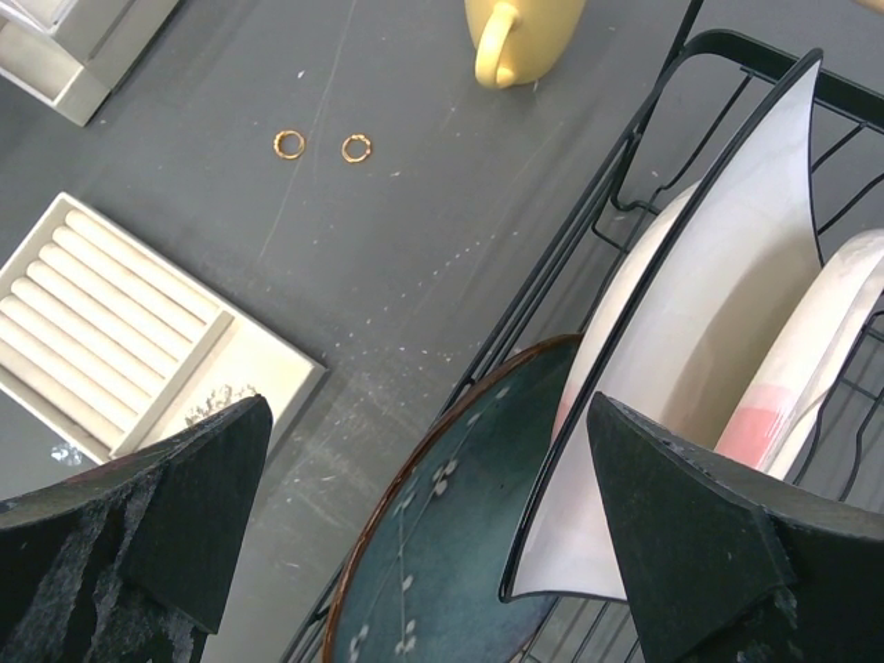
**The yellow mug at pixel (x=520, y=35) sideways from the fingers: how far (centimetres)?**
The left/right displacement of the yellow mug at pixel (x=520, y=35) relative to the tool tip is 5.3 cm to the right.

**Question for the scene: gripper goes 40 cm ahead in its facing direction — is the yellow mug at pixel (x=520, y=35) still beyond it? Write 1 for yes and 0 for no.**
0

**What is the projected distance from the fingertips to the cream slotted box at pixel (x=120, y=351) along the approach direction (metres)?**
Along the gripper's pointing direction, the cream slotted box at pixel (x=120, y=351) lies ahead of the fingertips by 0.155 m.

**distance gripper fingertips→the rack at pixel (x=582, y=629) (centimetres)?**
Straight-line range from the fingertips to the rack at pixel (x=582, y=629): 26.5 cm.

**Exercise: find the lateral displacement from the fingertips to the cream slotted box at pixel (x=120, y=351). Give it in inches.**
Centering the tool tip on the cream slotted box at pixel (x=120, y=351) calls for a sideways translation of 8.7 in to the left.

